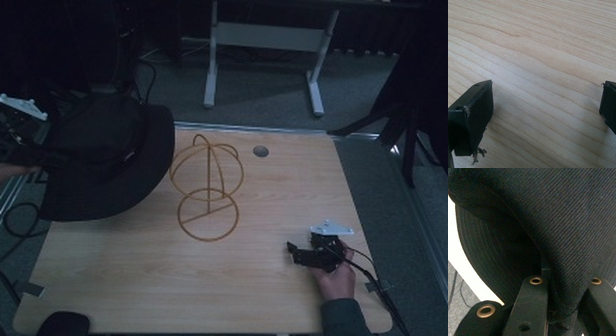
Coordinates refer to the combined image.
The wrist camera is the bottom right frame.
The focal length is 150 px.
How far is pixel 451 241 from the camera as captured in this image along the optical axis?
396 millimetres

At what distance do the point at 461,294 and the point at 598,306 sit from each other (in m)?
1.06

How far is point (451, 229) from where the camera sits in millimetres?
405

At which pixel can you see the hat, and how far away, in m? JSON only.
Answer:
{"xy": [576, 220], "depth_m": 0.058}

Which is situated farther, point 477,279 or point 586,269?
point 477,279

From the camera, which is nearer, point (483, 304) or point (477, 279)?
point (483, 304)

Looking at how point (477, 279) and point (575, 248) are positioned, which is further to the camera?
point (477, 279)

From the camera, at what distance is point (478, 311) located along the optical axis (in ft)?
0.20

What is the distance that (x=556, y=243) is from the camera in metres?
0.06

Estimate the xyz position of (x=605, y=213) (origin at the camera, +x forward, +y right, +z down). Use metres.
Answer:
(0.059, 0.030, -0.016)

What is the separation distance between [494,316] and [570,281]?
0.03 m

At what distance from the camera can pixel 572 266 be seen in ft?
0.20

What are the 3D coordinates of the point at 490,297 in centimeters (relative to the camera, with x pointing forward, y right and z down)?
(35.4, -9.4, 10.3)

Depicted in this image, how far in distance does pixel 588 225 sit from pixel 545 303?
0.119 feet

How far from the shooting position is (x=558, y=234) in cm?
5.9

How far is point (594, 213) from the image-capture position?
0.06m

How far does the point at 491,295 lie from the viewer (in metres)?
0.35
